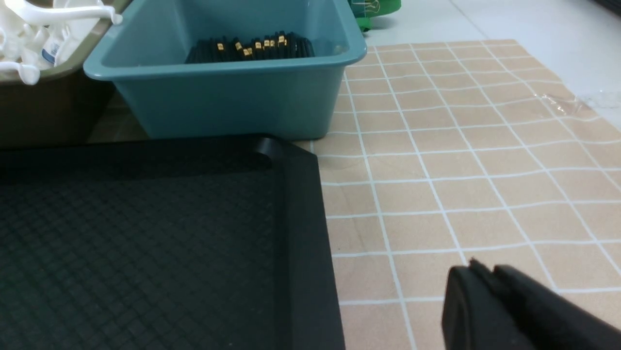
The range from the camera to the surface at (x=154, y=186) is 36 cm.
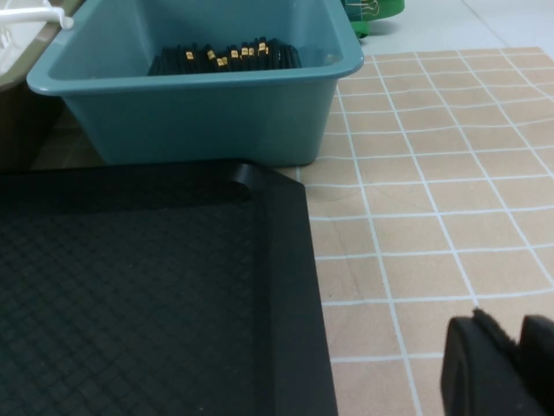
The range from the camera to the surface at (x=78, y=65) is 41 cm.
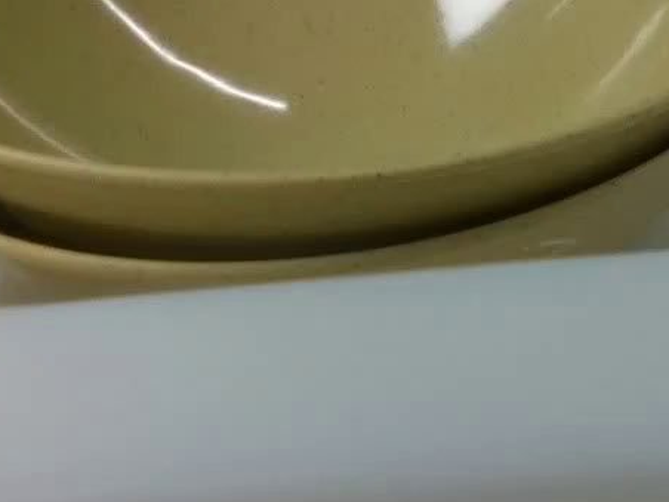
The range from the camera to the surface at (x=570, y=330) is 13 cm.
